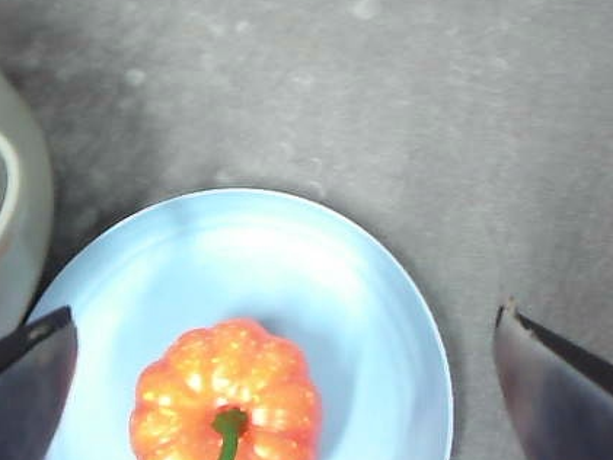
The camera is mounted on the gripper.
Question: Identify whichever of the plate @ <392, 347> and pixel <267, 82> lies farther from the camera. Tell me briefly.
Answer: Pixel <267, 82> is farther.

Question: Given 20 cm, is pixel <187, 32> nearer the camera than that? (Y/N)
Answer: N.

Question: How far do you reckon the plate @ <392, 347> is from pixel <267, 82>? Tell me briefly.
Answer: I get 16.9 cm.

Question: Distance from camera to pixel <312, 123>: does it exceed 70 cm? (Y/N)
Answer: N.

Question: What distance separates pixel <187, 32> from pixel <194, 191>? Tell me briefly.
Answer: I'd say 10.9 cm.

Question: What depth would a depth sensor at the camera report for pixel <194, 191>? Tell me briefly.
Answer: Estimated at 35.4 cm.

